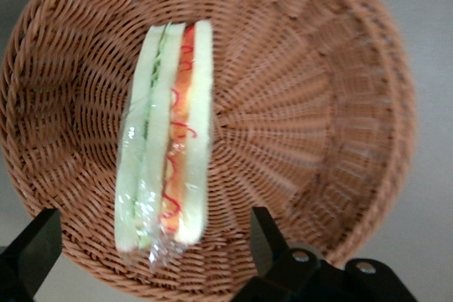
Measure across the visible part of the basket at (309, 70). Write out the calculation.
Real span ≈ 28.8 cm
Edges: (9, 171), (400, 40)
Span in pixels = √((400 - 9)² + (171 - 40)²) = 412 px
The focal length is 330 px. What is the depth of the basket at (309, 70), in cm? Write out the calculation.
Distance from the camera = focal length × real span / span in pixels = 330 × 28.8 / 412 = 23.1 cm
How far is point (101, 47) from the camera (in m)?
0.259
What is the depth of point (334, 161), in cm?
26.3
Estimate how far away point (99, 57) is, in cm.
26.1
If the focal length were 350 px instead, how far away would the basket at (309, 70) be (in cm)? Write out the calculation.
Distance from the camera = focal length × real span / span in pixels = 350 × 28.8 / 412 = 24.5 cm
